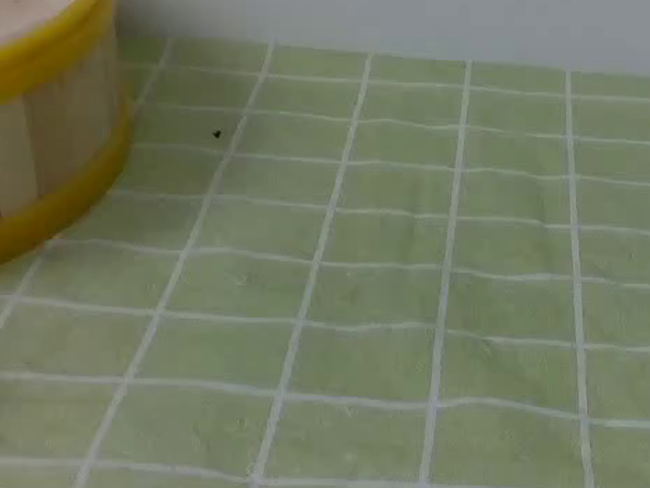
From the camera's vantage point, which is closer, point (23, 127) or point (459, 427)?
point (459, 427)

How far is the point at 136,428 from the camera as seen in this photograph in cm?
38.0

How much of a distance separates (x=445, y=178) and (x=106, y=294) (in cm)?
15.0

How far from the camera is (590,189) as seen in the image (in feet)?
1.673

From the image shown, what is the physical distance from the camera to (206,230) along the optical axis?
0.479m

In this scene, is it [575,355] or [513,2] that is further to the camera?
[513,2]

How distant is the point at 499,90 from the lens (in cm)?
59.0

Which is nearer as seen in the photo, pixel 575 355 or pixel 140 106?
pixel 575 355

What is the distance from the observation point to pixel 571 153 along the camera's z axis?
21.14 inches

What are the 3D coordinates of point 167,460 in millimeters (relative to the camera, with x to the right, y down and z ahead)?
(-45, 62, 367)

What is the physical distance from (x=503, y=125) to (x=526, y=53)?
6.7cm

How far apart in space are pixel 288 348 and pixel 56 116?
124 mm

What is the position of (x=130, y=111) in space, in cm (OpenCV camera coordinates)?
(-8.3, -5.7, 56.3)

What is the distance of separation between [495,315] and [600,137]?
150 millimetres

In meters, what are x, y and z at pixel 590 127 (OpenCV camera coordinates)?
(0.117, -0.052, 0.556)

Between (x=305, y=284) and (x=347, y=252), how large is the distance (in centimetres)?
2.7

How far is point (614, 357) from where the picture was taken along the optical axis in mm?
410

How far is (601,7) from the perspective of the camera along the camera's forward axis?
1.938 feet

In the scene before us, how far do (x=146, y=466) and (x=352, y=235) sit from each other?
0.474 ft

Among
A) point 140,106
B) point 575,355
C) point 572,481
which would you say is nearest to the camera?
point 572,481

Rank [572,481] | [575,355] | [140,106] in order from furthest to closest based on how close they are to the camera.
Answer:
[140,106] > [575,355] > [572,481]

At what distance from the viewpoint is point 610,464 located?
14.37 inches

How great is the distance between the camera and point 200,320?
1.408ft
